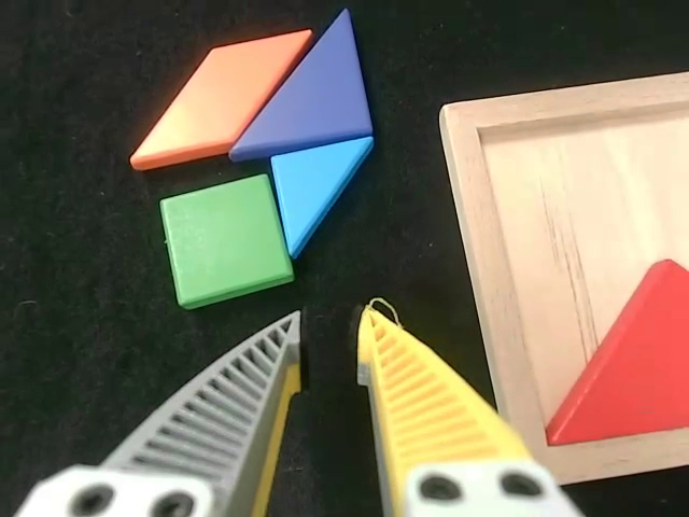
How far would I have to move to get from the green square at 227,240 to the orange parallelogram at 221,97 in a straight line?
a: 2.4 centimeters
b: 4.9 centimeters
b: 4.9 centimeters
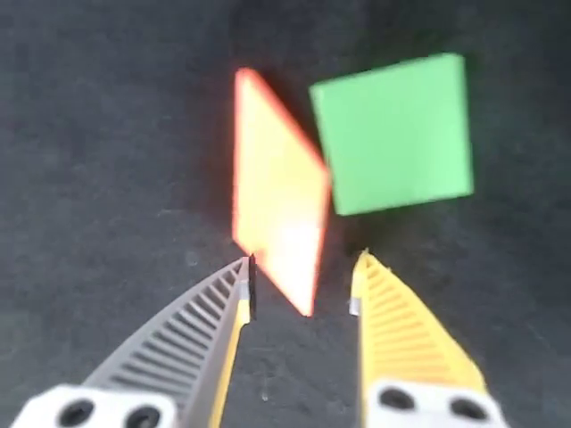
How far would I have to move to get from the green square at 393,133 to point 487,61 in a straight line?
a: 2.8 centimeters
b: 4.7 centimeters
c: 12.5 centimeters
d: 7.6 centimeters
a: 2.8 centimeters
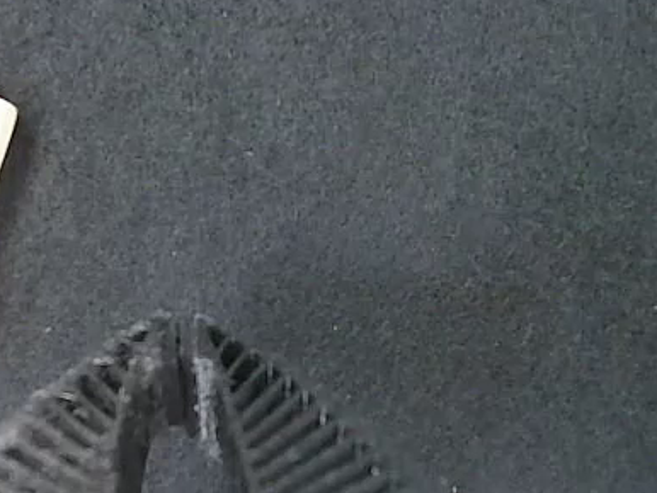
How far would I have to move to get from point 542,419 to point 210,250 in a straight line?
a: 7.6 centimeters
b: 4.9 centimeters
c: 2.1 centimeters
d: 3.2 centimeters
a: 7.6 centimeters
